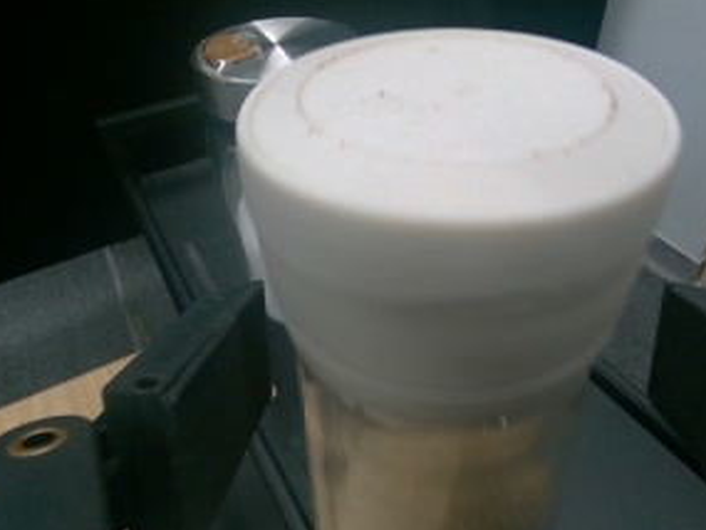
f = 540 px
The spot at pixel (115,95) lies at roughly 1.30m from the camera.
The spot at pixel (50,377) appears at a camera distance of 1.38m.
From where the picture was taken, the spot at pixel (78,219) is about 1.45m away.
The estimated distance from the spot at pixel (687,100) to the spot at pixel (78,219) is 1.70m.
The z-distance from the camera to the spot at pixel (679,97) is 1.48m.
